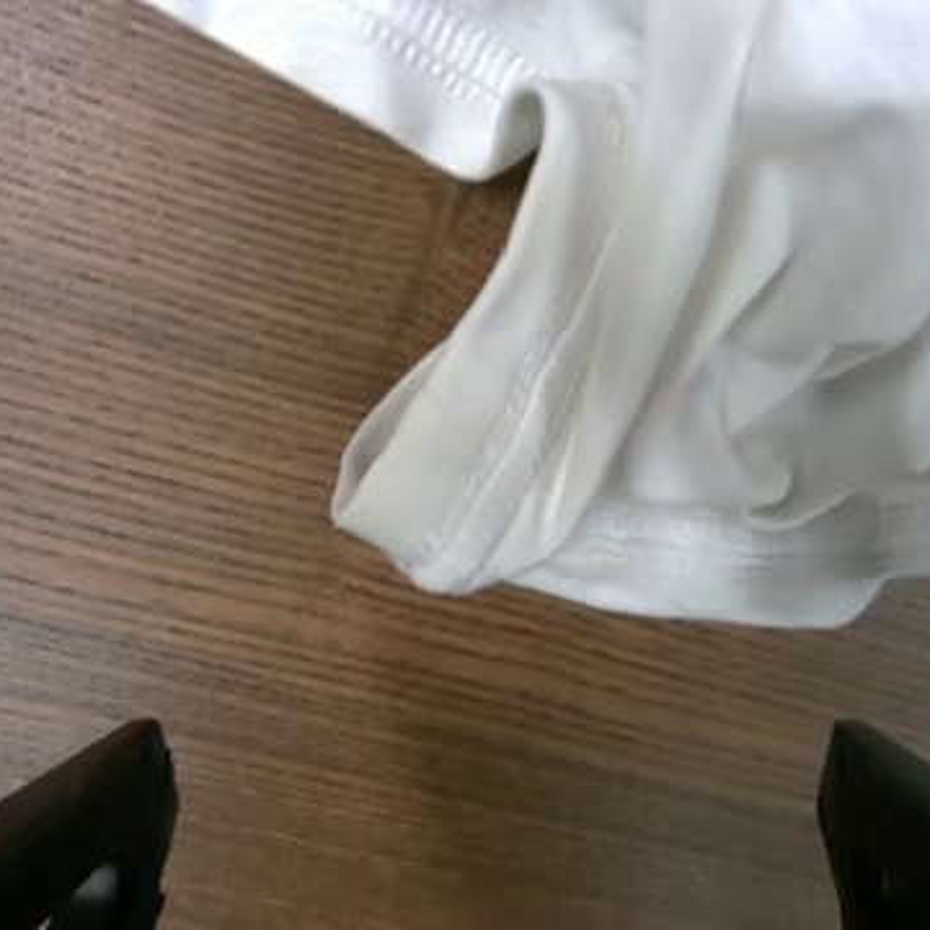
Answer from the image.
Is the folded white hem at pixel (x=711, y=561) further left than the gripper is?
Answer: No.
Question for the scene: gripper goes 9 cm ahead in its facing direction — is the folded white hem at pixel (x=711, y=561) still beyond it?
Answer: No.
